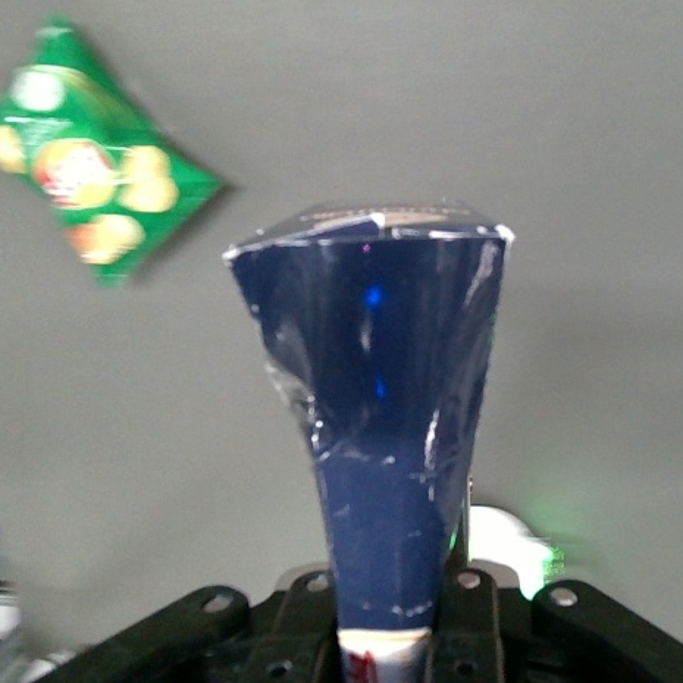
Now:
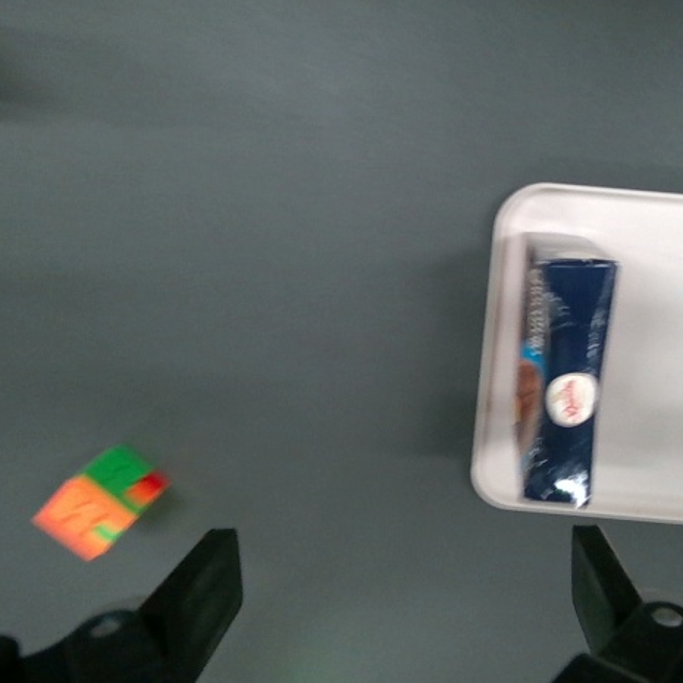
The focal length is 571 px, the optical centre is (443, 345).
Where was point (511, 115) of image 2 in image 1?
out of view
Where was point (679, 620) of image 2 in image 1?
on the gripper
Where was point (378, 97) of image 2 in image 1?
out of view
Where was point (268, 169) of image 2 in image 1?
out of view
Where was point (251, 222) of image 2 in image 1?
out of view
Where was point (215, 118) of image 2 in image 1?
out of view
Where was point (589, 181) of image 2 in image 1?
out of view
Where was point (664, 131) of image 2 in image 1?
out of view
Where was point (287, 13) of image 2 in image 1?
out of view
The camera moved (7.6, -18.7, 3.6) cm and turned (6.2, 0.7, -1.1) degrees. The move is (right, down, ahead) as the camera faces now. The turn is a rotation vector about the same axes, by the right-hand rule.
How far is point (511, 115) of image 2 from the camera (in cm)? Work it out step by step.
Match in image 1: out of view, so can't triangulate
Depth: about 36.7 cm
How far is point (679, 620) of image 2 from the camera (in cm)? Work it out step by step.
Match in image 1: it moves with the camera, so can't triangulate
Depth: about 10.1 cm
